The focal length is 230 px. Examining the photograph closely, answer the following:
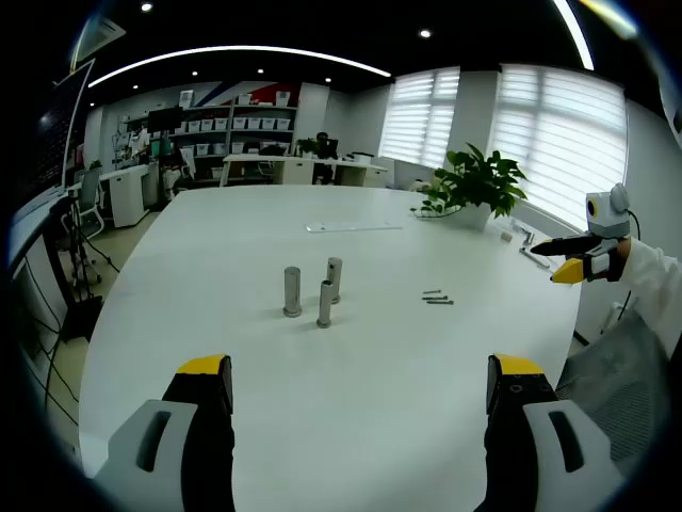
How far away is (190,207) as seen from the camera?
0.737 meters

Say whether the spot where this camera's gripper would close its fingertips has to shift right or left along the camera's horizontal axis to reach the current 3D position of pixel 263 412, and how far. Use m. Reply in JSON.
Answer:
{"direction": "left", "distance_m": 0.084}

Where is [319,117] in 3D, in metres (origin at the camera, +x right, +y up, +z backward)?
(-0.776, 3.065, -4.136)

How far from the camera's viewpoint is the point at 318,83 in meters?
3.756

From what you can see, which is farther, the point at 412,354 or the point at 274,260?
the point at 274,260

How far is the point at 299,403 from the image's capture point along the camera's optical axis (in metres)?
0.166

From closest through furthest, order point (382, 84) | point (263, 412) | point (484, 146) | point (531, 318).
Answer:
point (263, 412), point (531, 318), point (484, 146), point (382, 84)

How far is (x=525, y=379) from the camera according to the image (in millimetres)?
67

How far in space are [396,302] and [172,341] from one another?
11.93 inches

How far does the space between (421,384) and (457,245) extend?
1.033 ft

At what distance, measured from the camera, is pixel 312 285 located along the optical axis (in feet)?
1.039

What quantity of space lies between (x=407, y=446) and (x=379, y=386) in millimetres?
65

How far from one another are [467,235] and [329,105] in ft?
16.370

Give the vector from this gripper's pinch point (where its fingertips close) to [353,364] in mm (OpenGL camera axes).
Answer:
(-5, -43, -91)

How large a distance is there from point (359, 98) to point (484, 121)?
278.2cm

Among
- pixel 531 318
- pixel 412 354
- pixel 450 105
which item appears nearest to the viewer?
pixel 412 354

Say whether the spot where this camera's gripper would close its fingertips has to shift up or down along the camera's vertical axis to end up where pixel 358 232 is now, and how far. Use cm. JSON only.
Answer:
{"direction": "up", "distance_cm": 11.8}

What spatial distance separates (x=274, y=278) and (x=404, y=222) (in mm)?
330

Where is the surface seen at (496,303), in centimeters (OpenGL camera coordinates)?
(20.0, -6.1, -27.3)

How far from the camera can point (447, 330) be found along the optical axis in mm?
240

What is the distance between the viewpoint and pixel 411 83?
99.66 inches

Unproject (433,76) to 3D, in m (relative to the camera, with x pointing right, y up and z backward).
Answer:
(1.047, 2.472, -2.154)

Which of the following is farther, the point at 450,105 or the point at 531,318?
the point at 450,105

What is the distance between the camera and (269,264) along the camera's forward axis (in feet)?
1.204

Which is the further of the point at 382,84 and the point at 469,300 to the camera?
the point at 382,84

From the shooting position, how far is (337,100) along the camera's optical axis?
4.037 meters

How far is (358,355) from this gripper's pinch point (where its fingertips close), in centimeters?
10.7
